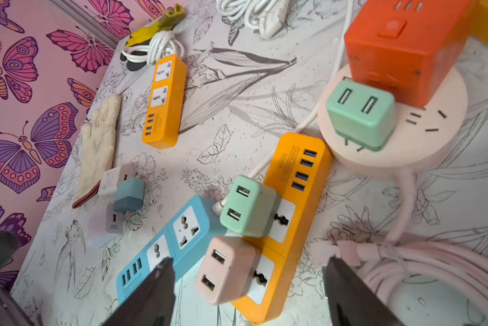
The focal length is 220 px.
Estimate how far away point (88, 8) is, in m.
0.674
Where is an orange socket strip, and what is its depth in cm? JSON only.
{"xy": [162, 120], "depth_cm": 35.3}
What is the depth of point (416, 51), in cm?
12.8
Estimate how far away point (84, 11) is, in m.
0.685
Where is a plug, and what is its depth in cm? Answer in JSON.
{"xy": [252, 201], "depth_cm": 16.7}
